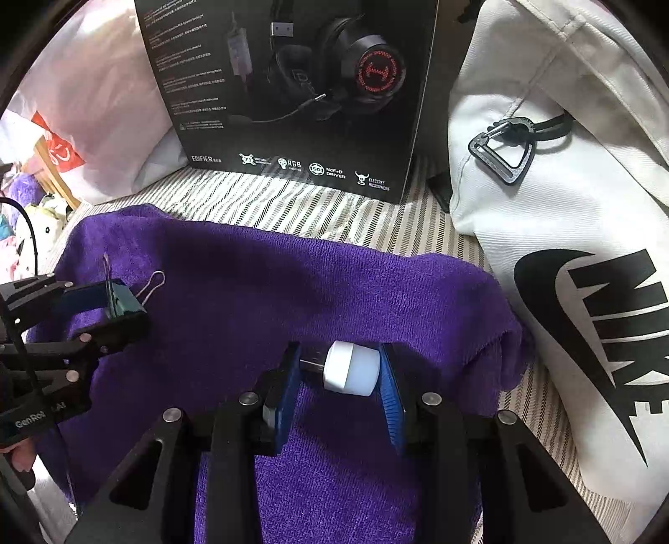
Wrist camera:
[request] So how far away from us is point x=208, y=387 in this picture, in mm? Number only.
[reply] 116
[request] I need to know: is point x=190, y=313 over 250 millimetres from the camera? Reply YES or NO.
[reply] NO
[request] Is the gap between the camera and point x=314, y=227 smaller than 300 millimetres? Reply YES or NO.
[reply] YES
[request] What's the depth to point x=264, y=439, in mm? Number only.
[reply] 63
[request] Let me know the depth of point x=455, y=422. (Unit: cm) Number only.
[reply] 6.3
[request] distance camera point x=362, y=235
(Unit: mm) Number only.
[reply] 169
